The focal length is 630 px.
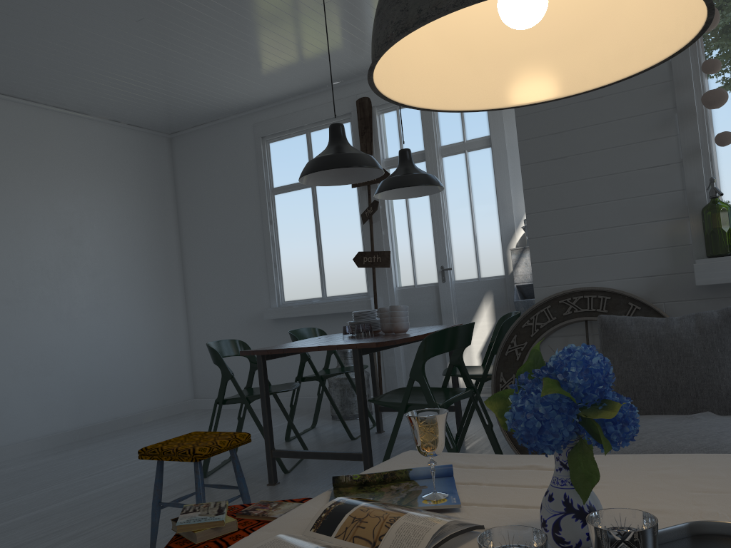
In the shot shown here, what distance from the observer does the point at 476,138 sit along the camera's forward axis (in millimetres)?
6448

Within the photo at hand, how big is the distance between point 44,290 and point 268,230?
254 centimetres

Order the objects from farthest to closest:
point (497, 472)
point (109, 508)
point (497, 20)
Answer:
point (109, 508) > point (497, 472) > point (497, 20)

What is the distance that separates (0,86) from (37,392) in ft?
10.1

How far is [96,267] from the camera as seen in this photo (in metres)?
7.28

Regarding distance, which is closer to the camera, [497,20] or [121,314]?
[497,20]

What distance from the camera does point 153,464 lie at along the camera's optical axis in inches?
209

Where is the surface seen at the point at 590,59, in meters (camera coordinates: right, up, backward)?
(0.49, 0.49, -1.38)

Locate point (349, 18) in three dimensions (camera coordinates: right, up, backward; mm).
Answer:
(-141, 2346, -5567)

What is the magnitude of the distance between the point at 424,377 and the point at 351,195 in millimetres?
3993

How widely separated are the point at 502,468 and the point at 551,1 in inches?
44.6

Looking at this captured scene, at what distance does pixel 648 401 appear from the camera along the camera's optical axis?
2851 mm

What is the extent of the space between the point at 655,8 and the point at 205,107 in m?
6.94

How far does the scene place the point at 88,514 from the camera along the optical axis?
4068mm

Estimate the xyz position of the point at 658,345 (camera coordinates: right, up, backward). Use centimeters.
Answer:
(134, -28, -290)

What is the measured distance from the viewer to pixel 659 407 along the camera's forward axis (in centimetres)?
283

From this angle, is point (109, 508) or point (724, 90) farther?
point (109, 508)

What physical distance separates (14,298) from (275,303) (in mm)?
2772

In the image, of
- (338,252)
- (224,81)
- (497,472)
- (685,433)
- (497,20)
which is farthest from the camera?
(338,252)

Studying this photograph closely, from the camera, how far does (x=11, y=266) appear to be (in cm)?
641

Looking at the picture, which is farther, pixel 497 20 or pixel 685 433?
pixel 685 433

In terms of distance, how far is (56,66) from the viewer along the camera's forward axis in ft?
19.5

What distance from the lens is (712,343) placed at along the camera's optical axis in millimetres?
2799
